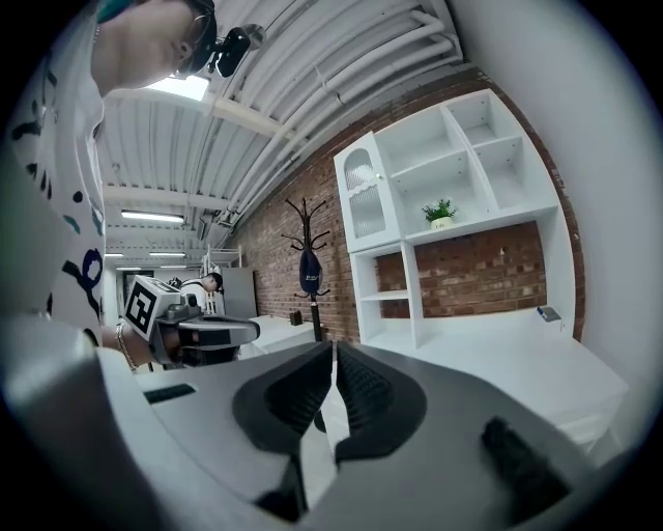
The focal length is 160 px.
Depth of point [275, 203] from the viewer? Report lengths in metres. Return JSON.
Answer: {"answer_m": 2.066}
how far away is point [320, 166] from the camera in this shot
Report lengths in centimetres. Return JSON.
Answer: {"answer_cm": 146.9}
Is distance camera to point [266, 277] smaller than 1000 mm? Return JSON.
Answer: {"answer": false}
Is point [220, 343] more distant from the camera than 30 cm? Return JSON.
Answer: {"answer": false}
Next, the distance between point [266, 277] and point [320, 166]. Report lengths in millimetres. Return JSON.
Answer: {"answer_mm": 1634}
